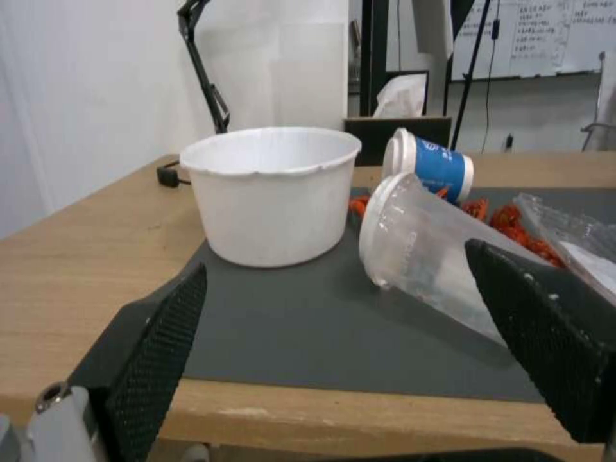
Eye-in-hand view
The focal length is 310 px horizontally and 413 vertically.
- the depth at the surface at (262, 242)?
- around 0.339 m
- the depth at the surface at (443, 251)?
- around 0.248 m
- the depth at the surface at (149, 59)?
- around 0.792 m
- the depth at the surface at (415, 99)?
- around 0.693 m
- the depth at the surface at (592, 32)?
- around 2.154 m
